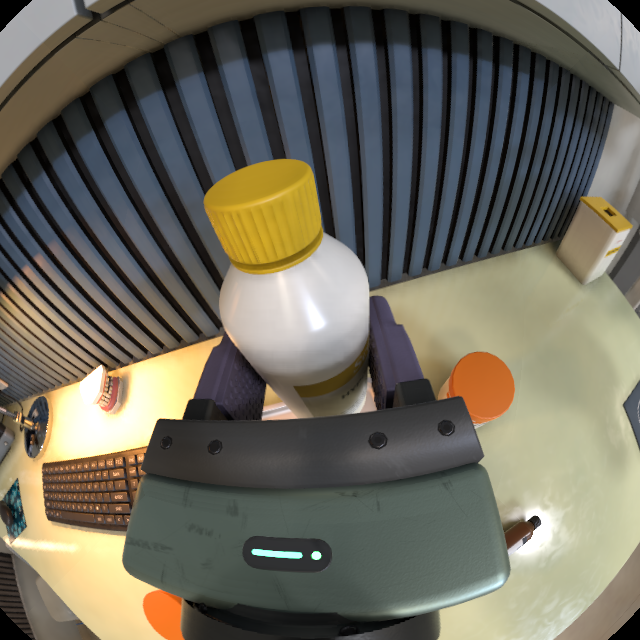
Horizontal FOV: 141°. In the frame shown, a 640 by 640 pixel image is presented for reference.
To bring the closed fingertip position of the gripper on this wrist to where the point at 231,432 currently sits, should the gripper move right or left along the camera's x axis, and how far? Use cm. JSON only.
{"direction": "left", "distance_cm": 2.0}

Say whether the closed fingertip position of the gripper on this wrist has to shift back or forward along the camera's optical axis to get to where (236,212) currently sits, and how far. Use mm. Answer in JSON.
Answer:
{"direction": "back", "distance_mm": 81}

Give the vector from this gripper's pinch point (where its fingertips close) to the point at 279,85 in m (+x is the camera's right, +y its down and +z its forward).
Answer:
(-0.033, -0.225, 0.038)

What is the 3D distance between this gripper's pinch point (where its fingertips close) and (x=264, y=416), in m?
0.24

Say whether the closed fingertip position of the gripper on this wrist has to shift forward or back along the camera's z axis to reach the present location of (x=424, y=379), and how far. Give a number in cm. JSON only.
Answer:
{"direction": "back", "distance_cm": 5.6}

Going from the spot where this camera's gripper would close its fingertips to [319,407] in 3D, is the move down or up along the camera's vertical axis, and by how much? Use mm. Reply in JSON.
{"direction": "down", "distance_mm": 33}

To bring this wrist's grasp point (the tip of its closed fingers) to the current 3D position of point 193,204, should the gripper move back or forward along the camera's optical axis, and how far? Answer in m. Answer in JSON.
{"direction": "forward", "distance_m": 0.112}

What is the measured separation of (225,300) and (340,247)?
0.132 ft

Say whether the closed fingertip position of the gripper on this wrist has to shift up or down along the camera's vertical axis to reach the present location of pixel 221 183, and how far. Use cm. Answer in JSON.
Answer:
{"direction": "up", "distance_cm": 4.4}

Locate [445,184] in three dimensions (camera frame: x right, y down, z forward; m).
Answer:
(0.176, -0.190, 0.300)

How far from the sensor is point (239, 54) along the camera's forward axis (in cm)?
13.4

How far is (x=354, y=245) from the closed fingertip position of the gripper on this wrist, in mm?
256

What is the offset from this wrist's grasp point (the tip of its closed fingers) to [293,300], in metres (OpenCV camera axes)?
(-0.003, -0.012, -0.063)

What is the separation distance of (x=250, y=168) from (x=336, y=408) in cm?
10.7

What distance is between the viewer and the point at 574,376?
0.899ft

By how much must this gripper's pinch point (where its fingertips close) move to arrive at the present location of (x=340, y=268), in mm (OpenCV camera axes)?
(10, -22, -57)

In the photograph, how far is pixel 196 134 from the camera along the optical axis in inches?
7.32

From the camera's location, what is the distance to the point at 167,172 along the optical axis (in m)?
0.21

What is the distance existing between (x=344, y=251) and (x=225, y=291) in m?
0.04

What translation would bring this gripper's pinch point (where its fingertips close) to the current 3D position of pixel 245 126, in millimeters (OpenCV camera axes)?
(-68, -194, 63)
